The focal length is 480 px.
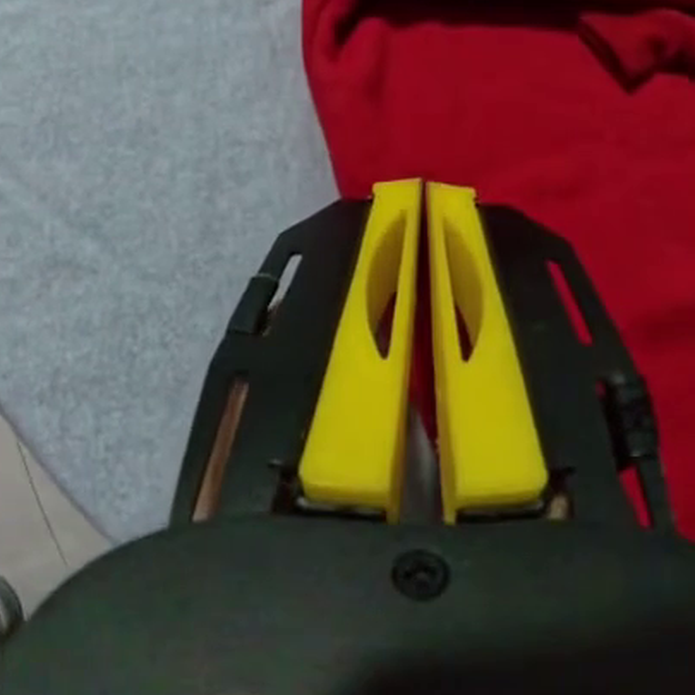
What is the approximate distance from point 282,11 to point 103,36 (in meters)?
0.088

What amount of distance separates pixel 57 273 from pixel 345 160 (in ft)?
0.397

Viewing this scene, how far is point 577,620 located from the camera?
0.162 feet

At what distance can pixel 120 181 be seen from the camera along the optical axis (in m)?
0.176

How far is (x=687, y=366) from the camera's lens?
0.184m

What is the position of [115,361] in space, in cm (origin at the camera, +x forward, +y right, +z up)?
(16.9, -8.3, -0.9)

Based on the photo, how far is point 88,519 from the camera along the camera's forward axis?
16.2cm

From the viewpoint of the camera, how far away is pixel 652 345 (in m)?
0.183

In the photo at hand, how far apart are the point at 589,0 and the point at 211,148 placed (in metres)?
0.220

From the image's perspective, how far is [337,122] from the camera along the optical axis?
0.588ft

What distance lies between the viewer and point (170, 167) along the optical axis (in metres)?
0.179

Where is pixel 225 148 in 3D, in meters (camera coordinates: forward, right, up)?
(0.182, -0.051, 0.077)

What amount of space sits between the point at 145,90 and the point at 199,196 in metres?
0.058

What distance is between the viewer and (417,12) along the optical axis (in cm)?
19.4

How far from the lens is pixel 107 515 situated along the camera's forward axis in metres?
0.163

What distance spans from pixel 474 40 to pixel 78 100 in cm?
18.9

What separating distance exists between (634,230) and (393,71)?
133mm

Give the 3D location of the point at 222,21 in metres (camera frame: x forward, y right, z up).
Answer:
(0.187, -0.065, 0.146)
